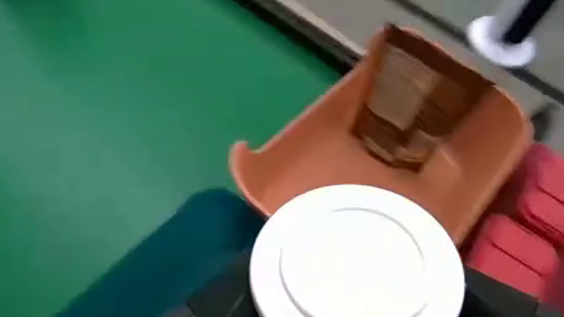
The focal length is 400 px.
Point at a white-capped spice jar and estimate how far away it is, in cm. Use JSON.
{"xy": [358, 271], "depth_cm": 8.5}
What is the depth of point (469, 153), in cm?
35.8
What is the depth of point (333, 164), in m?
0.35
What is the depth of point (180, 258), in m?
0.26
